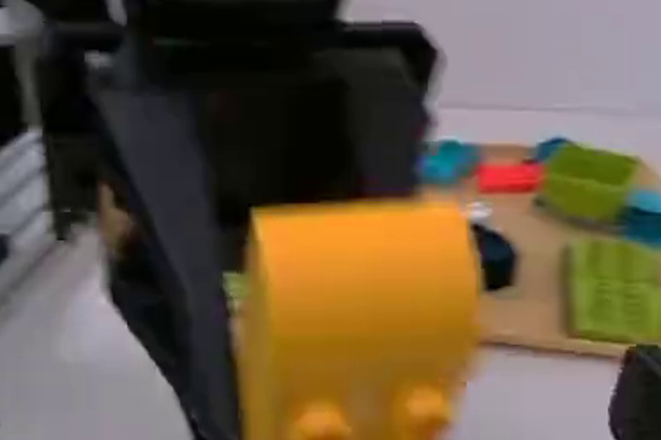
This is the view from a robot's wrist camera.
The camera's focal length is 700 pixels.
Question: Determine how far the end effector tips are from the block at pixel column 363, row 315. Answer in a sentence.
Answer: From the fingertips, the distance to the block at pixel column 363, row 315 comes to 0.013 m.

